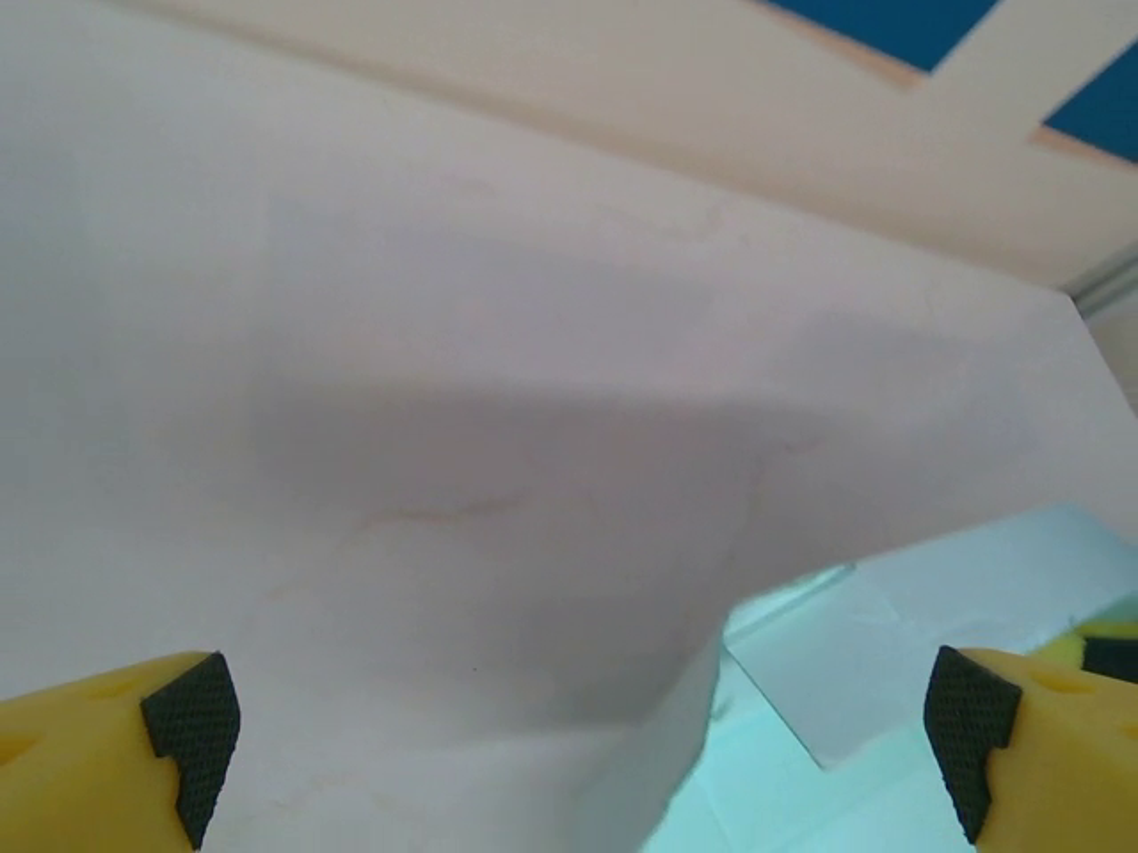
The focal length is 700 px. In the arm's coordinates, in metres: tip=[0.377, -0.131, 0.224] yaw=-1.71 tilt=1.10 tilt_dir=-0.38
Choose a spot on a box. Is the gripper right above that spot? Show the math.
Box: at (889, 642)
Spot straight below the gripper: (343, 818)
Gap right in the image ≈ 0.112 m
Gap up in the image ≈ 0.032 m
Image right, in the arm's axes = (cos(yaw), sin(yaw)) = (cos(-1.71), sin(-1.71)) = (-0.139, -0.990)
Image up, in the arm's axes = (-sin(yaw), cos(yaw)) = (0.990, -0.139)
Move = gap right * image right + gap up * image up = 0.112 * (-0.139, -0.990) + 0.032 * (0.990, -0.139) = (0.016, -0.115) m
Goal = tip + move = (0.377, -0.131) + (0.016, -0.115) = (0.393, -0.246) m
Distance to move = sqrt(0.016^2 + (-0.115)^2) = 0.116 m
Lined up (within 0.02 m)? 0.116 >= 0.02, so no
